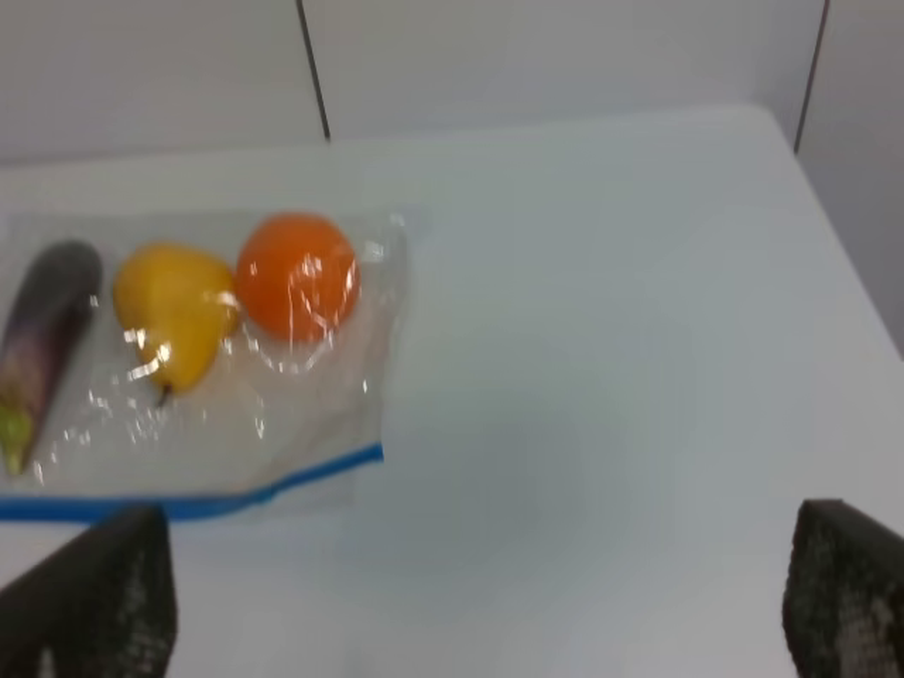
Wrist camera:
Looking at the orange at (297,276), you'd find the gripper off to the right in this shot.
If the robot picked up the blue strip, it would carry it to the orange at (297,276) by moving it to the right in the frame.
Toward the orange at (297,276), the blue strip must move in the image in this vertical direction: up.
